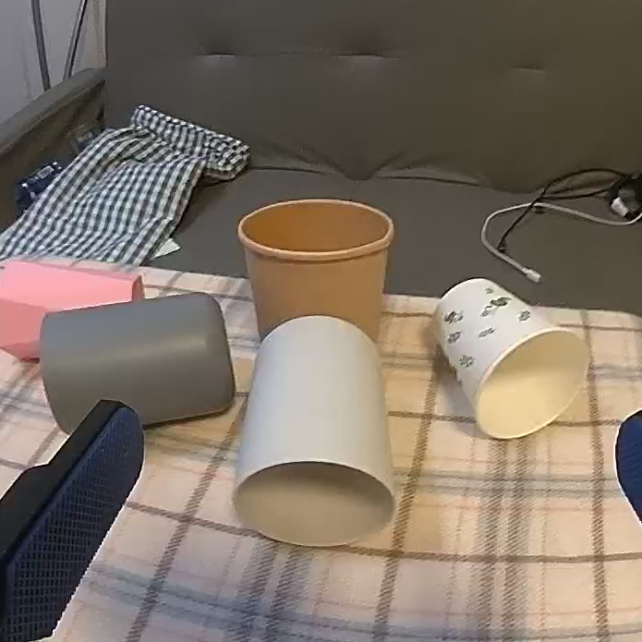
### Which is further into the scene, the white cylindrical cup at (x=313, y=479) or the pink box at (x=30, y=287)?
That would be the pink box.

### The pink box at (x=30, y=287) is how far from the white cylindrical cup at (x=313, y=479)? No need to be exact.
The distance is about 21 centimetres.

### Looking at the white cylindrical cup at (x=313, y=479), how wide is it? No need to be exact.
It's about 6 centimetres across.

